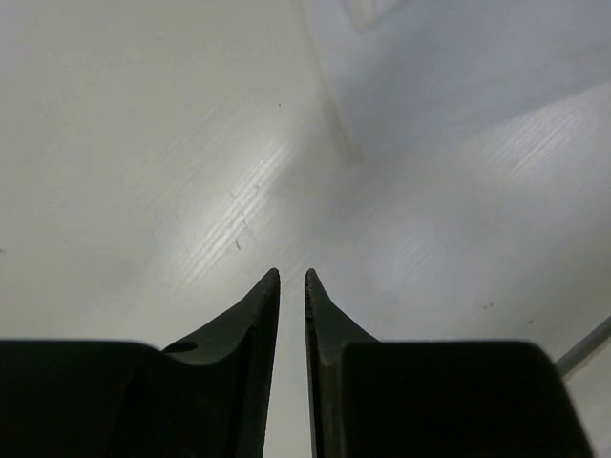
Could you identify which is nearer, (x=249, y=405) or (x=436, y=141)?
(x=249, y=405)

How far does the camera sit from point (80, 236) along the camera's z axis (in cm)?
29.9

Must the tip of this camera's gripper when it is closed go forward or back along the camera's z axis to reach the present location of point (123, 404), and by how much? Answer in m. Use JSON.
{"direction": "back", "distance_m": 0.116}

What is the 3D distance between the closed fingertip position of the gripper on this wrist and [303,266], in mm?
153

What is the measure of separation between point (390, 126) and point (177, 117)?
0.522 feet

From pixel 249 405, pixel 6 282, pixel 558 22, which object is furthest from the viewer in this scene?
pixel 6 282

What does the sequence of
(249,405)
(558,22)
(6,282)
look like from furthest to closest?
1. (6,282)
2. (558,22)
3. (249,405)

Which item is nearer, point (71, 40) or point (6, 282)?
point (71, 40)

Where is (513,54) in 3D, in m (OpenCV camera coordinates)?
(0.148, -0.127, 0.265)

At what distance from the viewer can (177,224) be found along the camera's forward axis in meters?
0.296

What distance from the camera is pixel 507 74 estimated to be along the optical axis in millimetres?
268

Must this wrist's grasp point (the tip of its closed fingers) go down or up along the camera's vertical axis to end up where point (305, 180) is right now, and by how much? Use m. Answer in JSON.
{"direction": "up", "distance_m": 0.056}

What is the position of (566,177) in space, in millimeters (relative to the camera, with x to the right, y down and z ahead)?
(200, -42, 284)

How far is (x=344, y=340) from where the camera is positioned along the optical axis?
0.264 feet

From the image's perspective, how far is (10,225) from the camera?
29.7 cm

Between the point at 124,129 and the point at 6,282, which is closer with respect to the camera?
the point at 124,129

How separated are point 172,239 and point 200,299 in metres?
0.055

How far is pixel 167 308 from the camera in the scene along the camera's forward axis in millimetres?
312

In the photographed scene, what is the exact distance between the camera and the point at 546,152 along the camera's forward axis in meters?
0.280

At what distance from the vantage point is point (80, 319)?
315 millimetres

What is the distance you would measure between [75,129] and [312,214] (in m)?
0.190

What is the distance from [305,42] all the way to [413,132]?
0.101 metres

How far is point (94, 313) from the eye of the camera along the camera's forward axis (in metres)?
0.314

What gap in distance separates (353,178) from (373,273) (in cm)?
7.8

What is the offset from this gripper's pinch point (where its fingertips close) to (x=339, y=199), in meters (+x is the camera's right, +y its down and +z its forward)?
(0.032, -0.042, 0.141)

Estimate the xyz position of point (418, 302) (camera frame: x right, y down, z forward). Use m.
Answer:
(0.093, 0.058, 0.308)

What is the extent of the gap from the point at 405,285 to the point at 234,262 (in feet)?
0.458
